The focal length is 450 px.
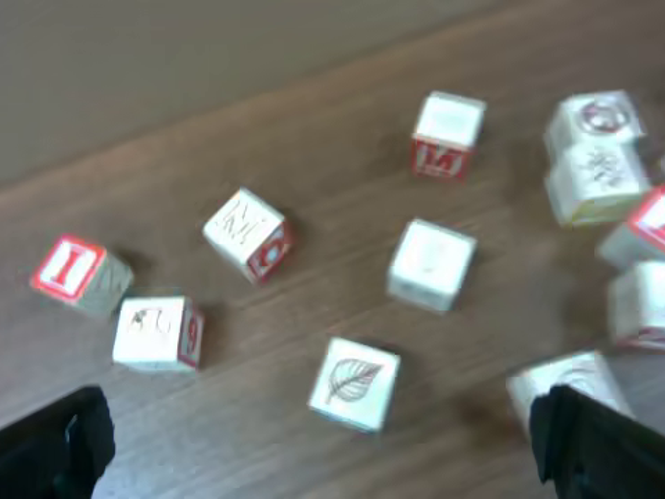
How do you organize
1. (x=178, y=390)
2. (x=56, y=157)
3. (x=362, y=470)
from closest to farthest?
(x=362, y=470) < (x=178, y=390) < (x=56, y=157)

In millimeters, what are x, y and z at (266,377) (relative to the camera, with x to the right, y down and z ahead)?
(-33, 64, 226)

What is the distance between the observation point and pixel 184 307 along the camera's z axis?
21.7 centimetres

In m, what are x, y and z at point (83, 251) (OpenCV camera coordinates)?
(-0.130, 0.001, 0.233)

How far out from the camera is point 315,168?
27.6 cm

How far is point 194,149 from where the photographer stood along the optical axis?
293 millimetres

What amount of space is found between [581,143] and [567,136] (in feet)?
0.039

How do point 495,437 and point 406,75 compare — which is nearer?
point 495,437

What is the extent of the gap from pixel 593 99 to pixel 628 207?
6.2 centimetres

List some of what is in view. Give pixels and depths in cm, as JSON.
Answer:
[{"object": "leaf-printed cube", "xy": [353, 384], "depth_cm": 18.9}]

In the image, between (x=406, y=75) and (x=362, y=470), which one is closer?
(x=362, y=470)

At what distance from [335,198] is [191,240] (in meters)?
0.088

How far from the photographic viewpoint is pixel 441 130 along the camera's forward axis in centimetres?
24.1

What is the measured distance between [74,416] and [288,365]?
0.150 meters

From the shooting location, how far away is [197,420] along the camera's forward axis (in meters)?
0.220

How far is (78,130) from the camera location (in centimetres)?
28.1

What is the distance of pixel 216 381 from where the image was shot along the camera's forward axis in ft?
0.746

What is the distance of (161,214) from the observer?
0.274 m
